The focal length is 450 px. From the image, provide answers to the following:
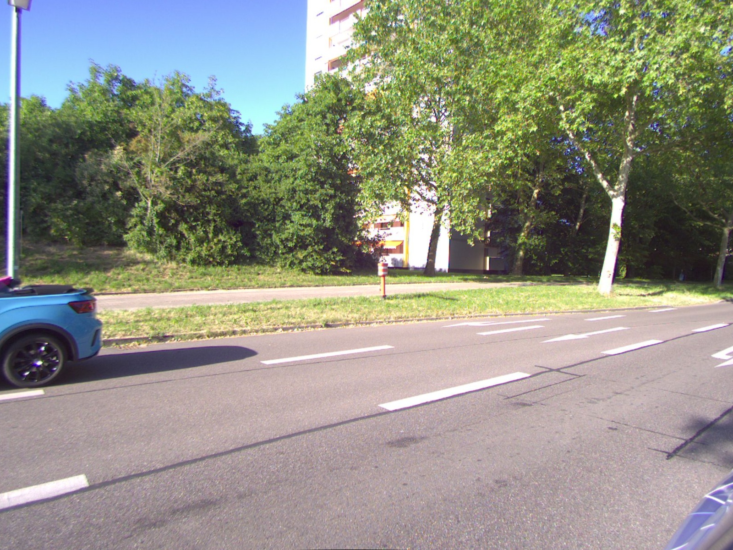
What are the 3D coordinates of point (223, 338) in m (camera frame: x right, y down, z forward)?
(-3.05, 1.30, 9.61)

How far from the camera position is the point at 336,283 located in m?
20.6

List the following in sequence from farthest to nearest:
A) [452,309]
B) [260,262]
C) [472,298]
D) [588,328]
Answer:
[260,262]
[472,298]
[452,309]
[588,328]

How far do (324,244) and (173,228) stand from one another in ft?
23.1

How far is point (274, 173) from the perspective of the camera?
22.7 meters

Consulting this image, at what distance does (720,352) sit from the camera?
29.4ft

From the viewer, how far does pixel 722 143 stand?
21.8 m

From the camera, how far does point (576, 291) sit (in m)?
21.3

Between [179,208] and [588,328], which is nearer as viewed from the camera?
[588,328]

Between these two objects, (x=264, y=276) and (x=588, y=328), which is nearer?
(x=588, y=328)

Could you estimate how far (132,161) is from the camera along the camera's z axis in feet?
64.8

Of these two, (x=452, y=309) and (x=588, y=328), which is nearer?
(x=588, y=328)

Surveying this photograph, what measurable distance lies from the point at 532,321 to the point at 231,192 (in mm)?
14603

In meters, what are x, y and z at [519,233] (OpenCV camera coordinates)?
(13.57, -3.51, 40.72)

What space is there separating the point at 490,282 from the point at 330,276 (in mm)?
8938

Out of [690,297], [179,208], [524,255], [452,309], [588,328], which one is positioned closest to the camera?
[588,328]

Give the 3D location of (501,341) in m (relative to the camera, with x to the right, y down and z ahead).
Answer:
(2.94, 1.39, 10.01)

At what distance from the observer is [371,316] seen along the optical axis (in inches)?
507

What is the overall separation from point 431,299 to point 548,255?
25.6m

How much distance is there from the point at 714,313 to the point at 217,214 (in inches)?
795

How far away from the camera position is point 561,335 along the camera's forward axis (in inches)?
436

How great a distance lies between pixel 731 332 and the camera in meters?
12.1

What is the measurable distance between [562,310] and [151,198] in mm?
16888
